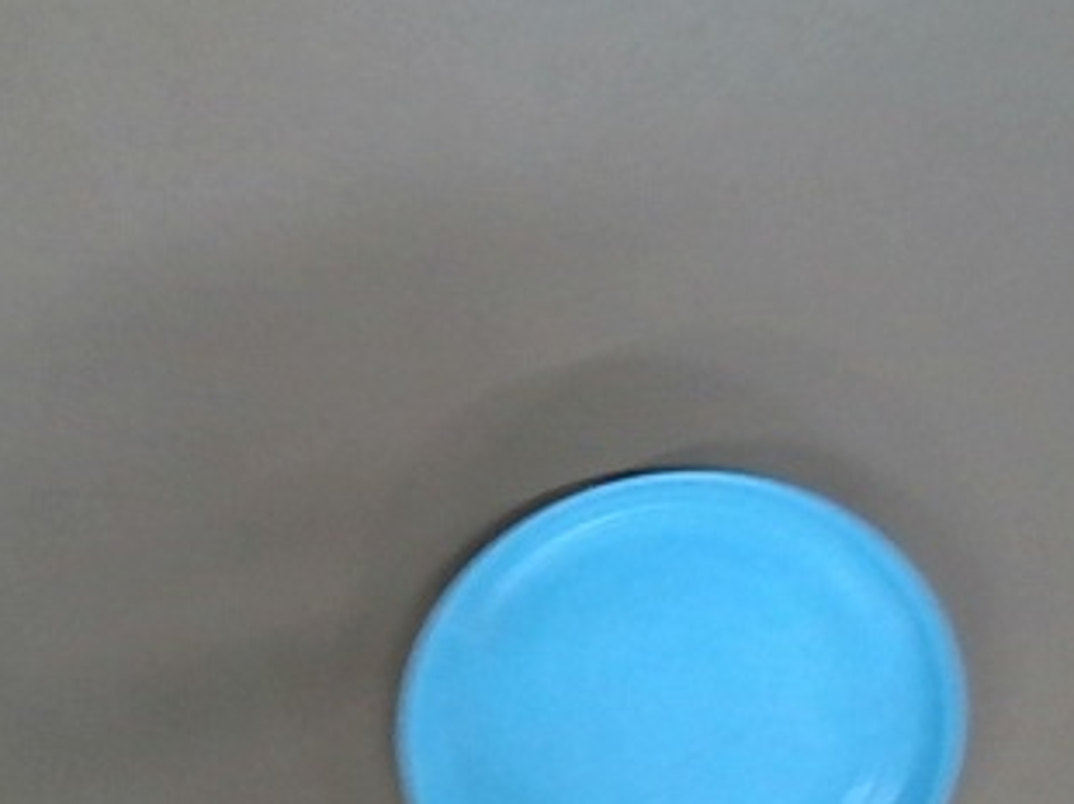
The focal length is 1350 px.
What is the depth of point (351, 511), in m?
0.47
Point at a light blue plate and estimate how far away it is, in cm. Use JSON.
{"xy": [684, 705], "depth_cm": 49.3}
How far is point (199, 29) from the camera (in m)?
0.42
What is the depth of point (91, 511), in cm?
46.8
